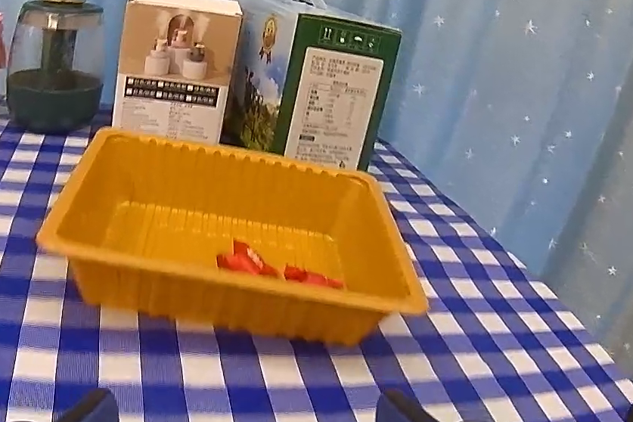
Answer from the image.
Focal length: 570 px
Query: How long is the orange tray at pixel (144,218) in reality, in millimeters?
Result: 273 mm
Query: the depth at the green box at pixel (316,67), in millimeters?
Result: 570 mm
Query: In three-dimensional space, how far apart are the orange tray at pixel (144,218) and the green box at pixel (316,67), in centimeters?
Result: 24.1 cm
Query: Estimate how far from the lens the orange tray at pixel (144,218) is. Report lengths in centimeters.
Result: 52.3 cm
